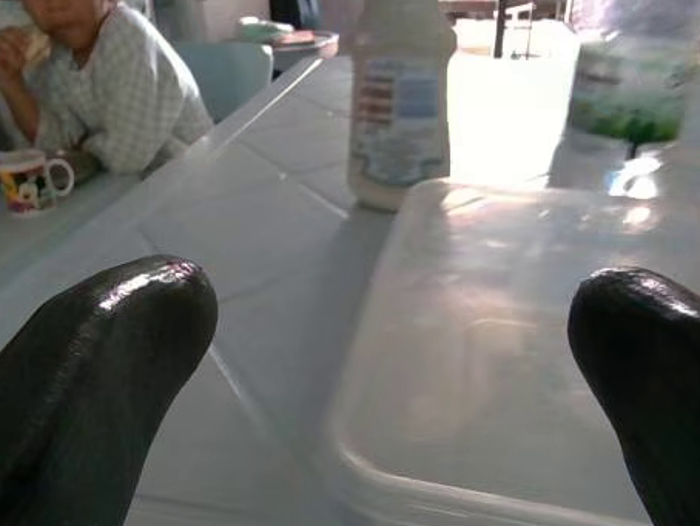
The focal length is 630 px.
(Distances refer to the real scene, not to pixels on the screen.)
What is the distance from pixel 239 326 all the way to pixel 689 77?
243mm

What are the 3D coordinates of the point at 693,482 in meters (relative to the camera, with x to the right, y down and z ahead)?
(0.040, 0.025, 0.073)

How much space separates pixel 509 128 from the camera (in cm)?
52.9

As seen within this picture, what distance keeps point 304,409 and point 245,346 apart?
0.149 ft

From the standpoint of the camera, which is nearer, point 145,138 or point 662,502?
point 662,502

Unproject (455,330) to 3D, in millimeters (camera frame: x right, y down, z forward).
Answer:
(42, 27, 251)

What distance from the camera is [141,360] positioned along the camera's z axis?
0.080 metres

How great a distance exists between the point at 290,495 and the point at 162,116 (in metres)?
1.098

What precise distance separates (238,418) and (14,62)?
1.088 meters

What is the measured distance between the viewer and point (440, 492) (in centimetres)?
12.0

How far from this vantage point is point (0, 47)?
3.453 ft

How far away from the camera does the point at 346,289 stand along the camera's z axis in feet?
0.924

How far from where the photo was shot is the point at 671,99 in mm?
304

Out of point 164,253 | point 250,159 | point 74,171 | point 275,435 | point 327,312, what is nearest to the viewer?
point 275,435

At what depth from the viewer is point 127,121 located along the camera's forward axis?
1143 millimetres

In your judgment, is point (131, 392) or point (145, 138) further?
point (145, 138)

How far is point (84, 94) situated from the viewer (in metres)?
1.160

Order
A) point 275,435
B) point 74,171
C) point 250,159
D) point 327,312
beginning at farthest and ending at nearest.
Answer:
point 74,171
point 250,159
point 327,312
point 275,435

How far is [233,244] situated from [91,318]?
255 millimetres

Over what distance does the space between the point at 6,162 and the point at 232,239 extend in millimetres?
823

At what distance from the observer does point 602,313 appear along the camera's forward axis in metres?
0.094

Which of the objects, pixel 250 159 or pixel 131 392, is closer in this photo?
pixel 131 392

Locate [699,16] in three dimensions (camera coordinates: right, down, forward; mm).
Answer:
(161, -114, 289)
